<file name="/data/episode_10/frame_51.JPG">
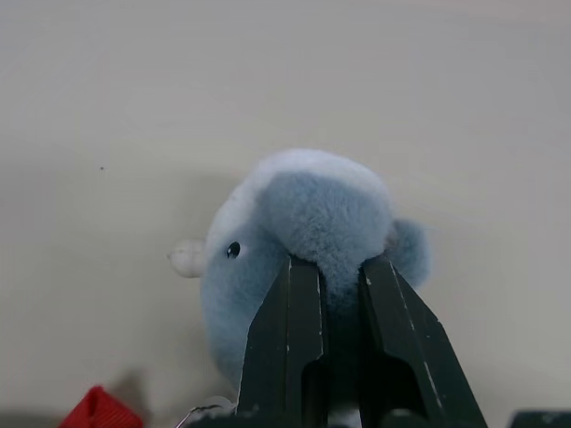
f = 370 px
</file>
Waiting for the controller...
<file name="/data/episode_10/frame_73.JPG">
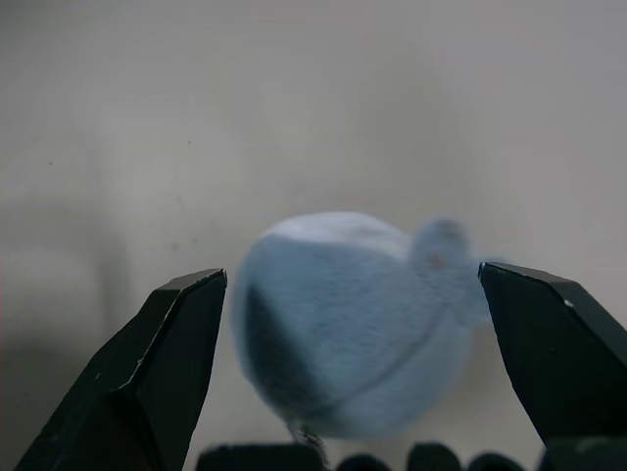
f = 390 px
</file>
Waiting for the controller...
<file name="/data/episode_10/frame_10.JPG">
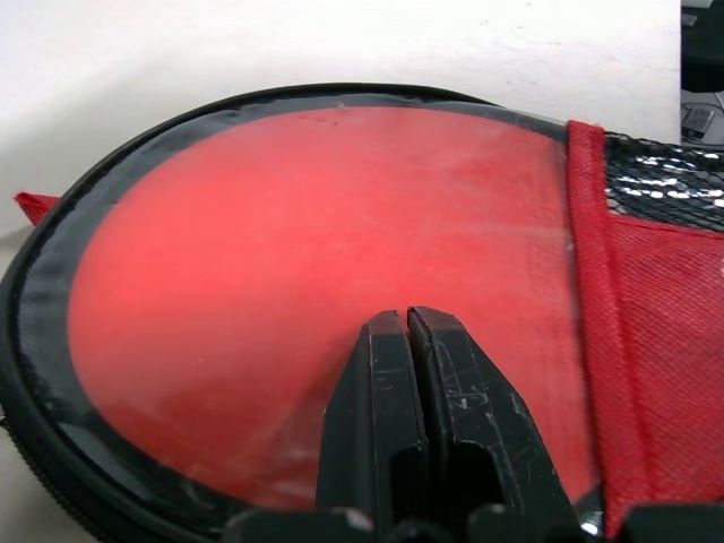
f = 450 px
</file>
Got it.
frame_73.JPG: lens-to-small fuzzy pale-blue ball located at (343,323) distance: 0.09 metres
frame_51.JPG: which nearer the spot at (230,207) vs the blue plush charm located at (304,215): the blue plush charm located at (304,215)
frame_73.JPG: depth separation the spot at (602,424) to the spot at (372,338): 0.03 metres
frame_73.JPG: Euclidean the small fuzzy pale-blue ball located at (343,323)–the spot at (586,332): 0.05 metres
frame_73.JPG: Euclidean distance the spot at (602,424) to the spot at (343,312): 0.05 metres
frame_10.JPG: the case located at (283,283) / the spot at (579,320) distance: 0.08 metres
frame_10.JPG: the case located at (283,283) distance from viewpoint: 0.12 metres
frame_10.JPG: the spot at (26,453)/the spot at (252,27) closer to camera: the spot at (26,453)
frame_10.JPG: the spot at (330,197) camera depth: 0.14 metres
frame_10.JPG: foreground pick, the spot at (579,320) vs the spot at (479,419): the spot at (479,419)
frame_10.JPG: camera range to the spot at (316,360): 0.10 metres
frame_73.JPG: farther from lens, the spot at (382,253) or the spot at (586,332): the spot at (382,253)
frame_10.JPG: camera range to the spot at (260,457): 0.09 metres
